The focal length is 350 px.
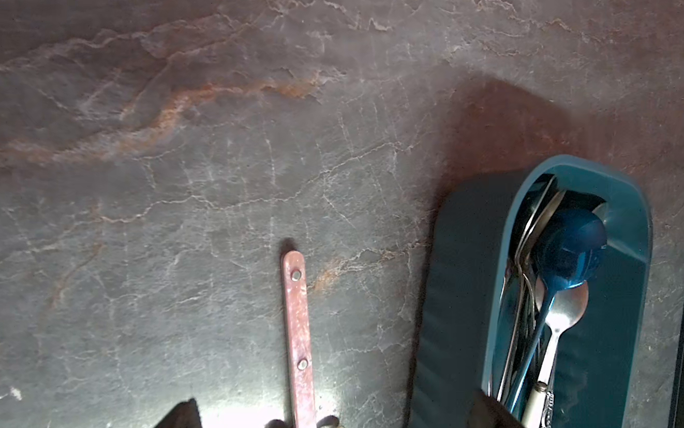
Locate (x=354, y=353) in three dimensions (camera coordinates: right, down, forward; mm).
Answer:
(7, 81, 216)

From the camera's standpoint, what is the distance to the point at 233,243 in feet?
0.58

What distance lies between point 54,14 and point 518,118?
0.28 metres

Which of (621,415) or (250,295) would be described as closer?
(250,295)

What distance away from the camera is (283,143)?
0.18 m

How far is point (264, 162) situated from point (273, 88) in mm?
36

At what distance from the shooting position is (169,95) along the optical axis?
0.516ft

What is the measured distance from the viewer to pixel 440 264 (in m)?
0.22

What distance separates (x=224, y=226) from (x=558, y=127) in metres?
0.28

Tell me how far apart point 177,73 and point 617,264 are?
31.7 centimetres

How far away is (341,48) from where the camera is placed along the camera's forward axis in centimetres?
19.7

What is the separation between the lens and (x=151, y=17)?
0.15 meters

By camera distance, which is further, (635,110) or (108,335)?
(635,110)

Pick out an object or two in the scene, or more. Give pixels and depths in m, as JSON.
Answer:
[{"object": "pink handle", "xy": [299, 340], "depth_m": 0.186}]

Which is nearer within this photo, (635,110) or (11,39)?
(11,39)

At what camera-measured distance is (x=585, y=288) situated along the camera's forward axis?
0.26 m

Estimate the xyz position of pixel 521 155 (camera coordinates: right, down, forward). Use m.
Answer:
(0.141, -0.043, 0.279)

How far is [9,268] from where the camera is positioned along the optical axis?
0.14 m
